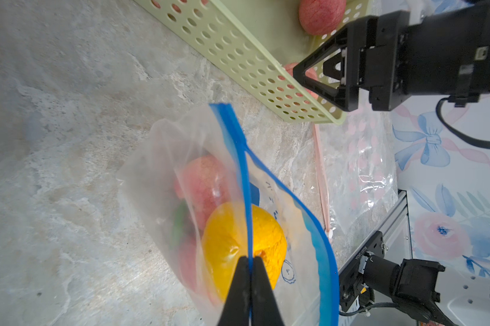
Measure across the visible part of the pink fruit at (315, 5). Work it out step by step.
Physical size ~ 6.2 cm
Edges: (299, 5), (345, 5)
Apparent size = 345 - 299 = 46 px
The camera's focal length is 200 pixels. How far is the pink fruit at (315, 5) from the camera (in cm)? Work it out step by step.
Depth = focal length * physical size / apparent size = 200 * 6.2 / 46 = 27.0 cm
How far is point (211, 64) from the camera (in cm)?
22.8
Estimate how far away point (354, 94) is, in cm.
17.7
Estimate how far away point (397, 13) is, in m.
0.144
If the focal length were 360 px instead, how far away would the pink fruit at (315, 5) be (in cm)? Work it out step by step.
Depth = focal length * physical size / apparent size = 360 * 6.2 / 46 = 48.5 cm
